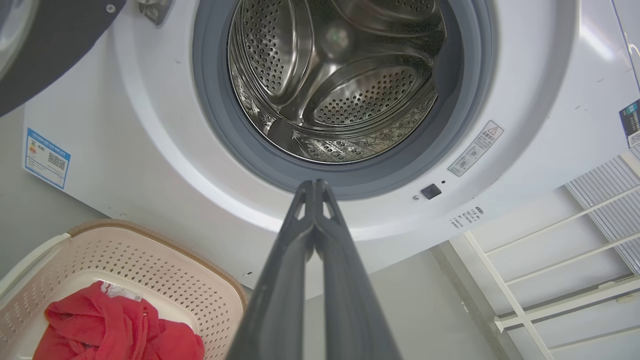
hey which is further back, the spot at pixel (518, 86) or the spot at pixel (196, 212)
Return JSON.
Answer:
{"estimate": "spot at pixel (196, 212)"}
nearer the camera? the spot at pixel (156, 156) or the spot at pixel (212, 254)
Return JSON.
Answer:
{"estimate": "spot at pixel (156, 156)"}
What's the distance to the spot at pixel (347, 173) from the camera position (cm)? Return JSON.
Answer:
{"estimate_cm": 41.0}
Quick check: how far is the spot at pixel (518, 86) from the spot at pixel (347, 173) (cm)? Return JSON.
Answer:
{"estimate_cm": 24.6}
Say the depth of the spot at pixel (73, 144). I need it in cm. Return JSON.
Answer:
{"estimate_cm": 35.5}
